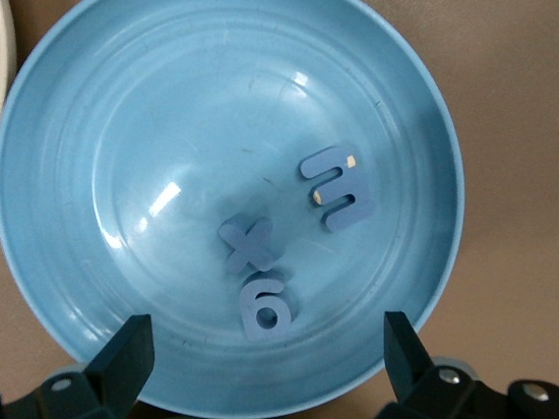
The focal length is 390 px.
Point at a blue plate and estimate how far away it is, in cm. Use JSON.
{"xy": [166, 113], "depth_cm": 18.1}
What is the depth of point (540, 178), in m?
0.19
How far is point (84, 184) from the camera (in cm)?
18.5
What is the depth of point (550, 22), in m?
0.17
